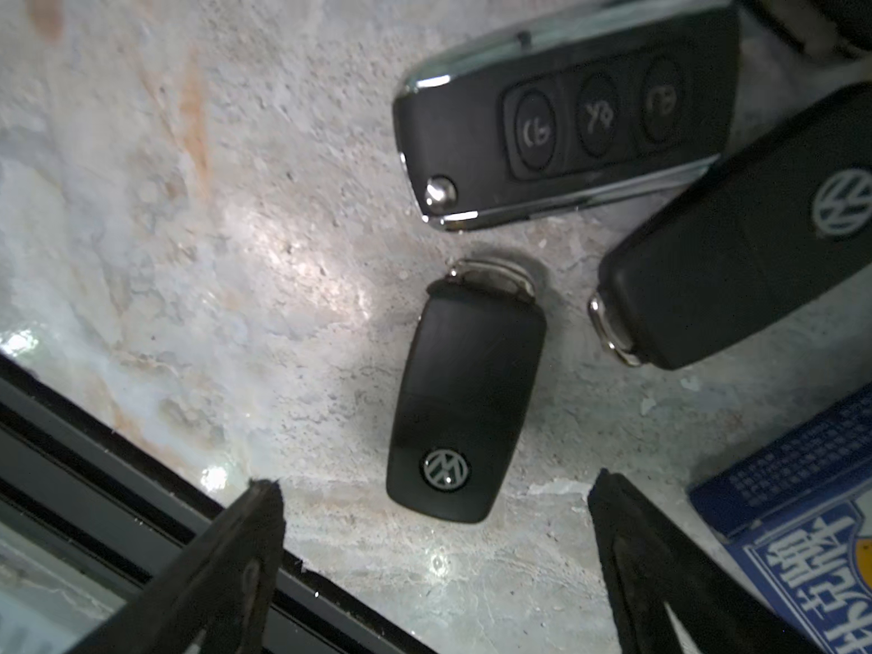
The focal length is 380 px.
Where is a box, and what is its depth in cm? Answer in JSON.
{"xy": [839, 514], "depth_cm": 9.5}
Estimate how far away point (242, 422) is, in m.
0.12
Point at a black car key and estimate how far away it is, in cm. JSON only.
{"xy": [824, 194], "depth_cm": 8.5}
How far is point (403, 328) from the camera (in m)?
0.11
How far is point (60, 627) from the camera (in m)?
0.14
